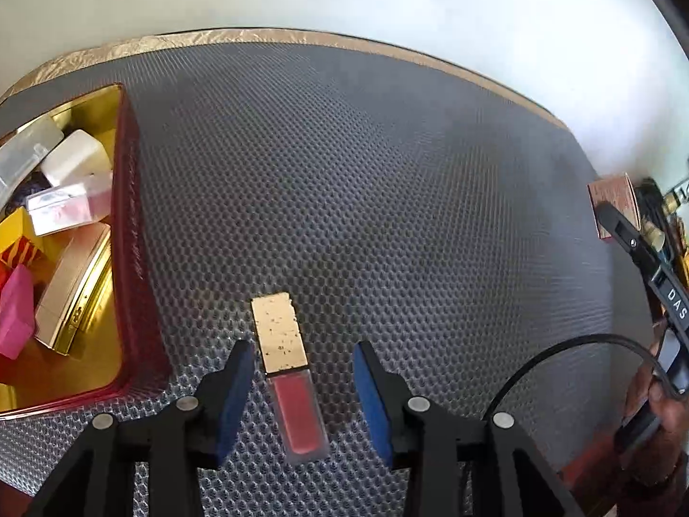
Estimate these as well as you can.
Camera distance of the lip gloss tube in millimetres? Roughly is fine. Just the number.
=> 116
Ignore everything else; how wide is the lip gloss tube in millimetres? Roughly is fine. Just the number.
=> 18
